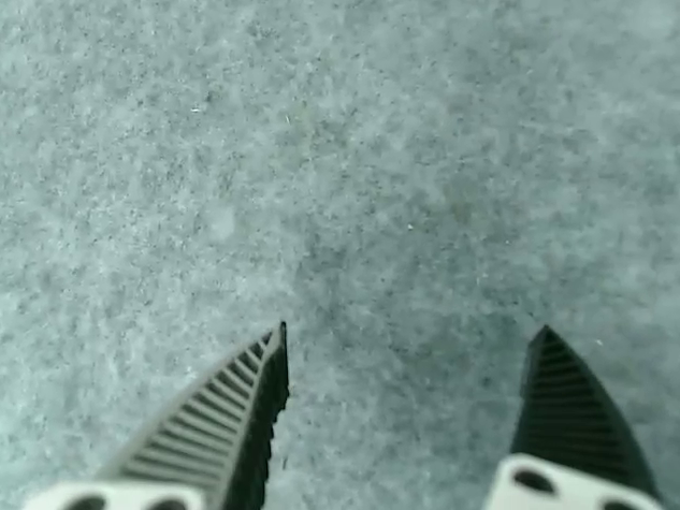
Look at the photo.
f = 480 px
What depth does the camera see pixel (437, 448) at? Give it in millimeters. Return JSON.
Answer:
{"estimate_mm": 136}
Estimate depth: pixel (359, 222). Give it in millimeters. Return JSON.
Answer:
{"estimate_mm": 148}
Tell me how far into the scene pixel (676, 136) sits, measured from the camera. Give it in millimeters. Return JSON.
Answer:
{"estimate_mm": 128}
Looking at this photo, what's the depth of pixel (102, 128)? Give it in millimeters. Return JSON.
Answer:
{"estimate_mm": 175}
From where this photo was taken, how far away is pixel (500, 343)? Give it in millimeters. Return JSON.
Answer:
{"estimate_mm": 134}
